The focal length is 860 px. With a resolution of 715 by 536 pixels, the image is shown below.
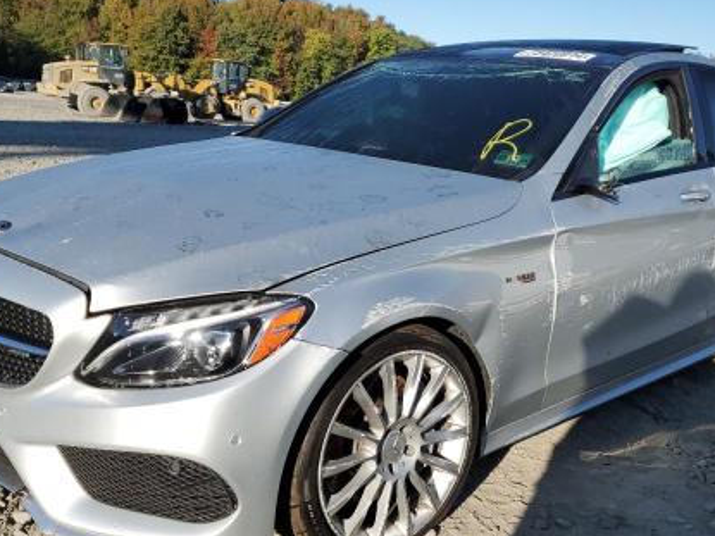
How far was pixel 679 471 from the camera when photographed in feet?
11.0

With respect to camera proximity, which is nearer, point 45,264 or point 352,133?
point 45,264

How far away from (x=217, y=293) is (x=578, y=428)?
2079 mm

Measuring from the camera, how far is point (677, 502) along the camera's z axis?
3.11 meters

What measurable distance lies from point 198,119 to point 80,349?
28510 millimetres

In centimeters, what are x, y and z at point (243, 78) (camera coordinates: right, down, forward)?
(-424, -707, 3285)

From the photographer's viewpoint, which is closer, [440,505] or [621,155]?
[440,505]

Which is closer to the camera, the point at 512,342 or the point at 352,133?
the point at 512,342

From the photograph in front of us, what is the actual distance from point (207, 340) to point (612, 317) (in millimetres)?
1661

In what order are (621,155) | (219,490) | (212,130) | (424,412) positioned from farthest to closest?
1. (212,130)
2. (621,155)
3. (424,412)
4. (219,490)

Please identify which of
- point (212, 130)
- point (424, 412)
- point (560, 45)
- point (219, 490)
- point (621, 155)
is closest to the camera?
point (219, 490)

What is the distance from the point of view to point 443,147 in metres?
3.27

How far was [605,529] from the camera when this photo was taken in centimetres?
288

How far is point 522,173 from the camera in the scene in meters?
3.01

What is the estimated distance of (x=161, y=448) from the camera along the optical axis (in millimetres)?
2153

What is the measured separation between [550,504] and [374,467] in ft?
2.82

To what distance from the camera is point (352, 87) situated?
4.14 m

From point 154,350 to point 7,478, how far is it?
610mm

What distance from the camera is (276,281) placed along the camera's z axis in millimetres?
2267

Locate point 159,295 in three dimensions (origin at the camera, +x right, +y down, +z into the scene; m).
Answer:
(-0.50, 0.07, 2.20)

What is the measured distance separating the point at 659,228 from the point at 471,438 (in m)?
1.23

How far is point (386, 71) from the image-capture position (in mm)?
4122

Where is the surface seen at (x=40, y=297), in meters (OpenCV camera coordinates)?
(-0.82, 0.08, 2.25)
